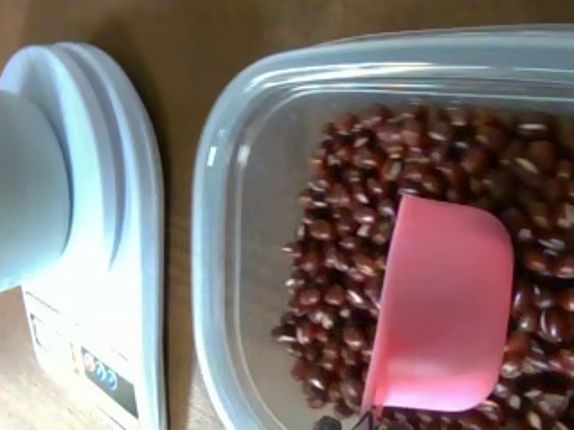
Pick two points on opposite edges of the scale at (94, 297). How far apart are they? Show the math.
Real size ~ 22.2 cm
Edge pixels: (70, 44), (113, 425)
Size in the image = sqrt((113 - 70)**2 + (425 - 44)**2) = 383 px
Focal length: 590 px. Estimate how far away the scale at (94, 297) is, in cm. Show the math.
Depth = focal length * real size / size in the image = 590 * 22.2 / 383 = 34.2 cm
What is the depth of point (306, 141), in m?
0.171
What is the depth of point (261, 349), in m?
0.181
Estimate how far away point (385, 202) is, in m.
0.159
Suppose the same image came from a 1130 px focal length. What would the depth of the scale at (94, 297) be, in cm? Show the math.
Depth = focal length * real size / size in the image = 1130 * 22.2 / 383 = 65.5 cm
